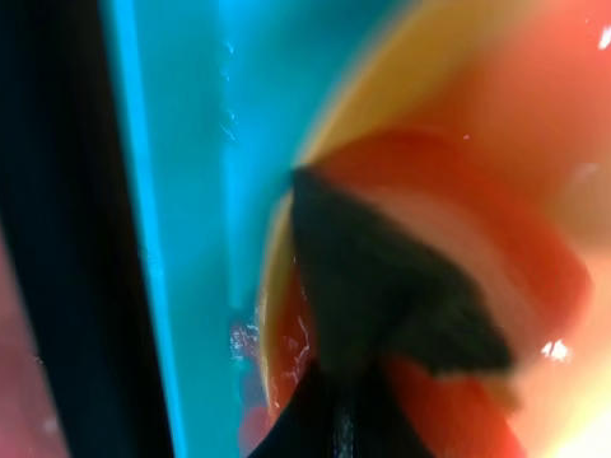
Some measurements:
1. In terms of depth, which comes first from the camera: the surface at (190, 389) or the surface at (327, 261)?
When the surface at (190, 389) and the surface at (327, 261) are compared by distance to the camera, the closer is the surface at (327, 261).
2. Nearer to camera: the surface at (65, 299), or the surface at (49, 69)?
Between the surface at (65, 299) and the surface at (49, 69), the one more in the foreground is the surface at (49, 69).
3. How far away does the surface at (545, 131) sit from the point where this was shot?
The image puts the surface at (545, 131) at a depth of 8 centimeters.
